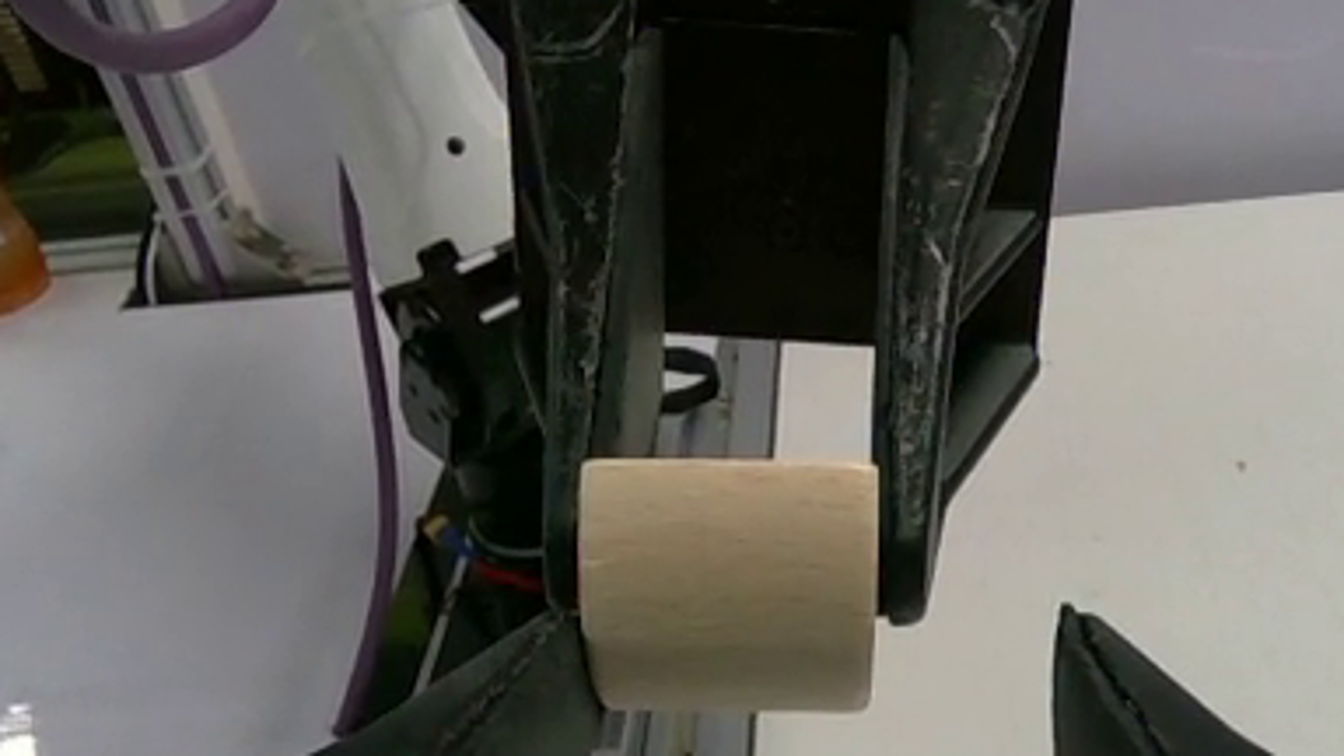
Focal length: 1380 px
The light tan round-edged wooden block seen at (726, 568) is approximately three centimetres in width.
